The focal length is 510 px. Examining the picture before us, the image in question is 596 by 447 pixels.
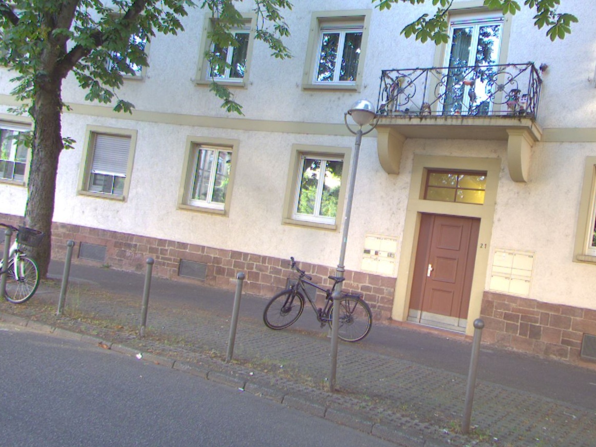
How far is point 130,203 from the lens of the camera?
13.9m

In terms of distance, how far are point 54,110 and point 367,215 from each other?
6144mm

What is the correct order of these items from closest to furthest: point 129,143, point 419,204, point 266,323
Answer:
point 266,323
point 419,204
point 129,143

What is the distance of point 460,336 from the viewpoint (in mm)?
9429

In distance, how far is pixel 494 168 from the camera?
9.44 meters

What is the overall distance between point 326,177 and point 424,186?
2.47m

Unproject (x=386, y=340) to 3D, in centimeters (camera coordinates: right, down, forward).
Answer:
(150, 192, 850)

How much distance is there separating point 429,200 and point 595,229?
10.8 feet

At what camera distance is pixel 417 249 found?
10403 mm

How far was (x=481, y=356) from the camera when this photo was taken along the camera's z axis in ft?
26.4

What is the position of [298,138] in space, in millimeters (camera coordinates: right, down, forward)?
(50, -1887, 11973)

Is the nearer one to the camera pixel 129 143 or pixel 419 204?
pixel 419 204

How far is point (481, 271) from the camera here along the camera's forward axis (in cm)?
937

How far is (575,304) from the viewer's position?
8241 mm

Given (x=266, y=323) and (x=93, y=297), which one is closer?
(x=266, y=323)

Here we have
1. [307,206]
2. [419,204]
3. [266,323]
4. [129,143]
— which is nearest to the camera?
[266,323]

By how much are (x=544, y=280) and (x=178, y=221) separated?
8742mm

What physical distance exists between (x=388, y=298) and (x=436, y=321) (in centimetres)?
108

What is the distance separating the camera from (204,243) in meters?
12.9

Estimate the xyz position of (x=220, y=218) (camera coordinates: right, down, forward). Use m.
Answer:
(-1.81, -0.11, 12.74)

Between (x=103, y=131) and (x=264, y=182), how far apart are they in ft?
16.0

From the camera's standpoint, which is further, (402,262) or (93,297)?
(402,262)

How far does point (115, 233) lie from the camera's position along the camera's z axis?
13891 mm
